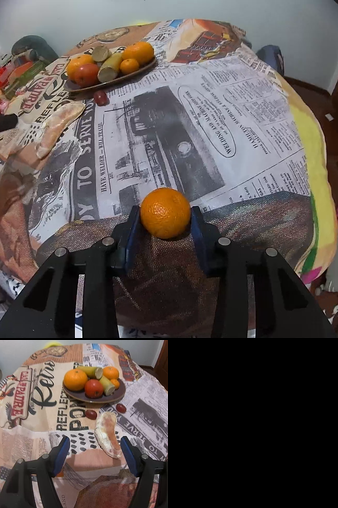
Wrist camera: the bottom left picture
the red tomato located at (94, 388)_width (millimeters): 47
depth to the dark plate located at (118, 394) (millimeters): 254
